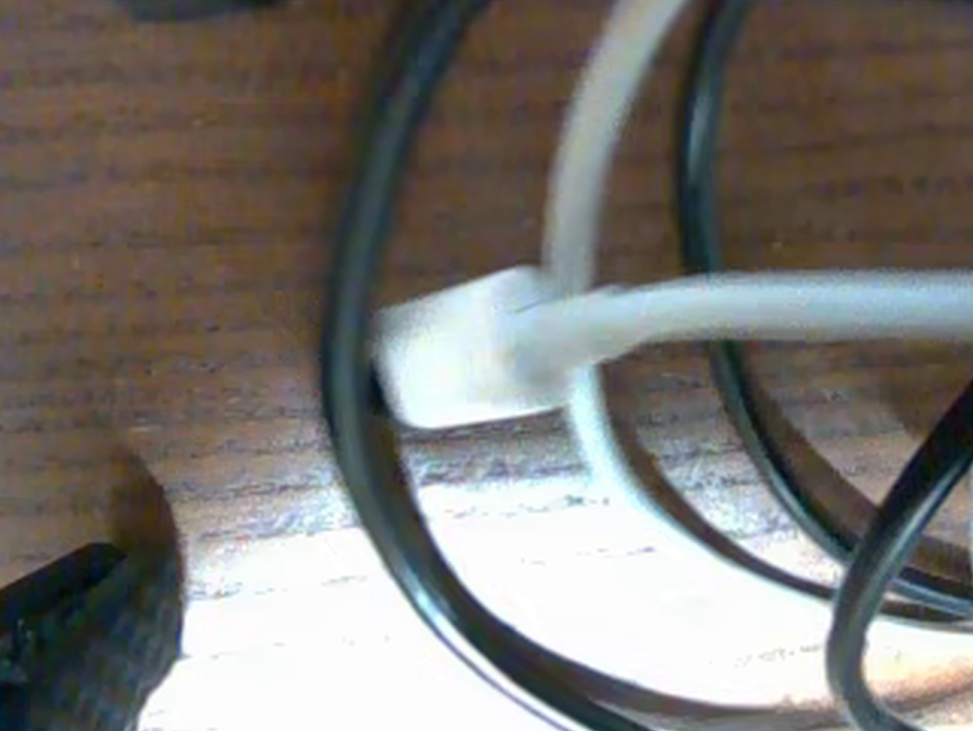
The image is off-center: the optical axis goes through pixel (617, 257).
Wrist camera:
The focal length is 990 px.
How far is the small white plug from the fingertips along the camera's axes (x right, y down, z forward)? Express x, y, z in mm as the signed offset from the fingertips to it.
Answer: (-15, -22, -1)
